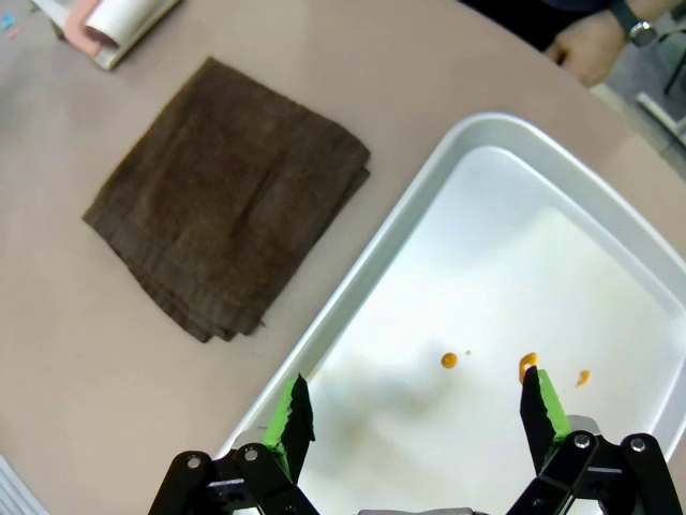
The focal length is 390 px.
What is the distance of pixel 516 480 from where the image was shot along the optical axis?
22.3 cm

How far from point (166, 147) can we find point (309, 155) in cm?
10.5

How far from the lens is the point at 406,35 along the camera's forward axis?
11.01 inches

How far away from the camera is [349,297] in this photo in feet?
0.755

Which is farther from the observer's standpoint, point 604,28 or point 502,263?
point 604,28

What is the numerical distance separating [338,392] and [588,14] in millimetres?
463

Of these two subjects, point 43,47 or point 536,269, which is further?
point 43,47

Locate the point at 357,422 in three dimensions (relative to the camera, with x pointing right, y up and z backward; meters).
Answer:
(0.013, -0.096, -0.233)

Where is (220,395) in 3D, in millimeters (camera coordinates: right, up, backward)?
(-76, -82, -238)

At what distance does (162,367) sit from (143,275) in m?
0.064

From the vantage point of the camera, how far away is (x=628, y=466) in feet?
0.216

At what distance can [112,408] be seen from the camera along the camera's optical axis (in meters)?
0.236

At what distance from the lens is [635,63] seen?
1.026 meters

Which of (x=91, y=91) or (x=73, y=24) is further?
(x=91, y=91)

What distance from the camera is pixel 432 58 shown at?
0.275m

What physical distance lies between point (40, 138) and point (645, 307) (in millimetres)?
541

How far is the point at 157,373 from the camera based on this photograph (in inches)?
9.45
